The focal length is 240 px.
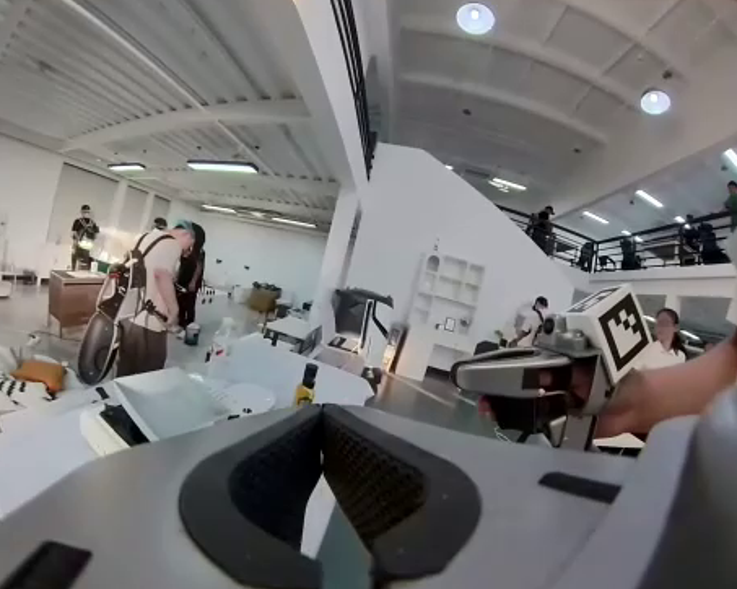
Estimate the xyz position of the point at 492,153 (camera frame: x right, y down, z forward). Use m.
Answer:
(3.724, -4.002, 6.404)

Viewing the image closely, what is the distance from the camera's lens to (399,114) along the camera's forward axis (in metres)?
5.63

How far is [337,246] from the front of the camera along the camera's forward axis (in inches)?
125.35

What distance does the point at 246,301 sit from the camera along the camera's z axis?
5.80m

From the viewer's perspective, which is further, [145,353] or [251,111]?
[251,111]

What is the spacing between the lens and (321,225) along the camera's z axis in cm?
545.9

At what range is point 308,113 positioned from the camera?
1.71m

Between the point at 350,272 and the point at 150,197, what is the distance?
5131 mm

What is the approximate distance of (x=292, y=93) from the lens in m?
1.67

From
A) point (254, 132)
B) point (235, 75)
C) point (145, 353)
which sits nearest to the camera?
point (145, 353)

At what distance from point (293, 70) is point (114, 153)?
4.92 metres

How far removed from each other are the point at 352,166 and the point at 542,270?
11.674ft

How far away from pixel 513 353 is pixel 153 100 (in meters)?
3.46

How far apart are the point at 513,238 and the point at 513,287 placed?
80.7cm

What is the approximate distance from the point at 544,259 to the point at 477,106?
3.87m

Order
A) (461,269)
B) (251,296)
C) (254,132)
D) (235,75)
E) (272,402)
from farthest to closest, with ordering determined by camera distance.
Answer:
(251,296)
(461,269)
(254,132)
(235,75)
(272,402)

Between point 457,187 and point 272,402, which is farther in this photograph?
point 457,187

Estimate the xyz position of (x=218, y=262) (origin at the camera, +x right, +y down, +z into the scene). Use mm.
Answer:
(-4090, -878, 5923)

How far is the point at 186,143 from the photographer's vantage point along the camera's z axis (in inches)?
103.73

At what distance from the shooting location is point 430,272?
388.4 centimetres

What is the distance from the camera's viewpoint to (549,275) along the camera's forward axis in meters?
3.89

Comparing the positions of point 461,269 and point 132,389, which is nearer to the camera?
point 132,389

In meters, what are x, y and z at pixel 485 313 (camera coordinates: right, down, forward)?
(1.867, 0.299, 3.849)
